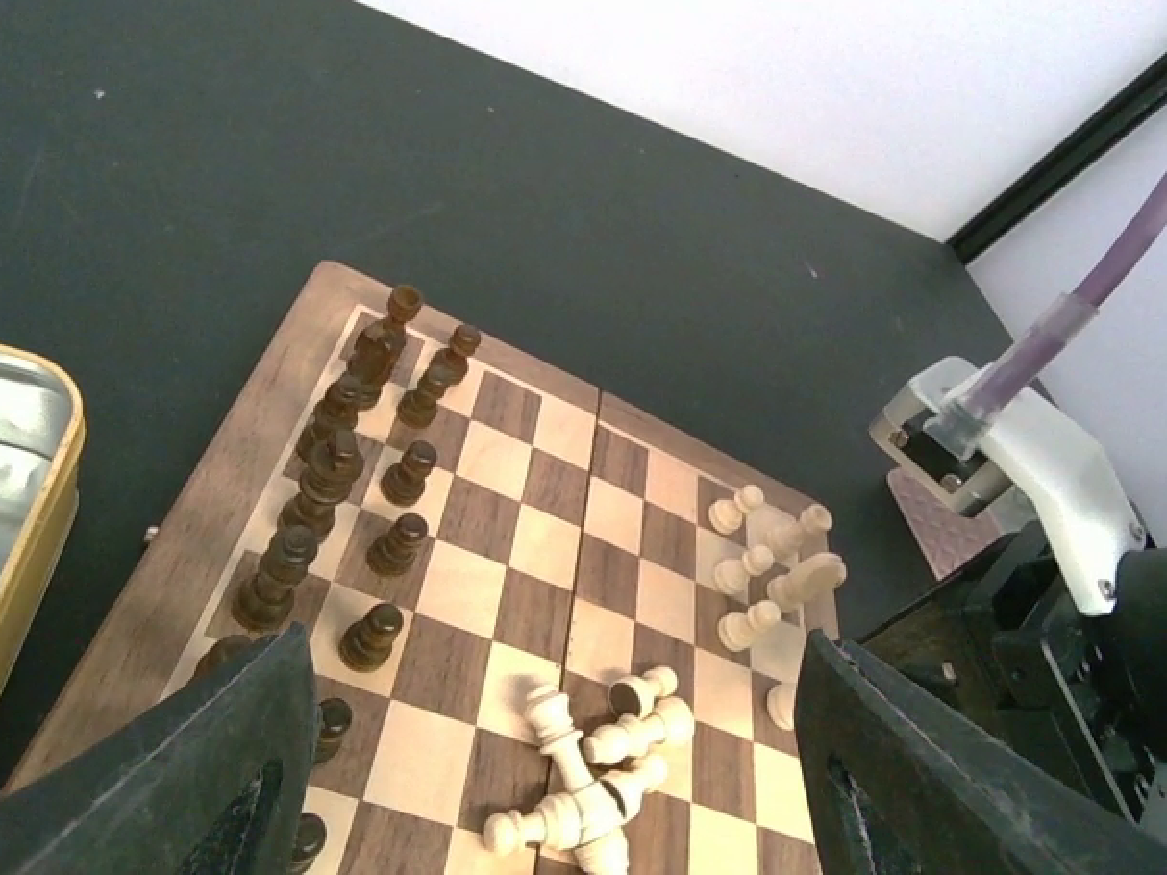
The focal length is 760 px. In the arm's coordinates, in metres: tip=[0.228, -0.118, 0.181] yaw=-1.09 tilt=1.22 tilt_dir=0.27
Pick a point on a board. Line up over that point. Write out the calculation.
Board: at (571, 552)
Going straight down, the gripper lands at: (301, 857)
Error right in the picture ≈ 0.088 m
Error up in the picture ≈ 0.122 m
Picture right, in the arm's axes = (cos(yaw), sin(yaw)) = (cos(-1.09), sin(-1.09)) = (0.462, -0.887)
Picture up, in the arm's axes = (-sin(yaw), cos(yaw)) = (0.887, 0.462)
Move = error right × picture right + error up × picture up = 0.088 × (0.462, -0.887) + 0.122 × (0.887, 0.462) = (0.149, -0.022) m
Target = tip + move = (0.228, -0.118) + (0.149, -0.022) = (0.377, -0.140) m
Length of the move = √(0.149² + (-0.022)²) = 0.151 m
Lined up already (within 0.02 m)? 0.151 ≥ 0.02, so no
